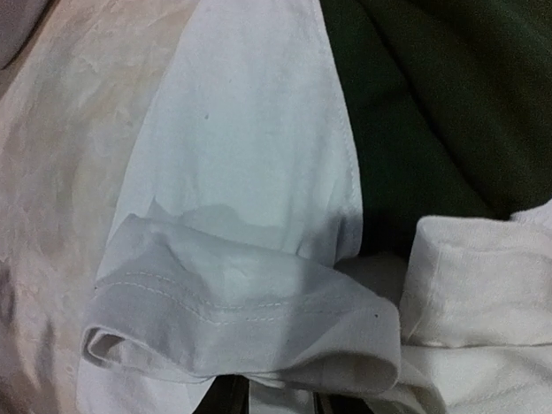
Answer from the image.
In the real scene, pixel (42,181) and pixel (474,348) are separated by twenty-six centimetres, point to point.
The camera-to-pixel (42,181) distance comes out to seventeen centimetres.
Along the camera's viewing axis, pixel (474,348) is eight centimetres out.
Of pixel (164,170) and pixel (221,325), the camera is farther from pixel (164,170).
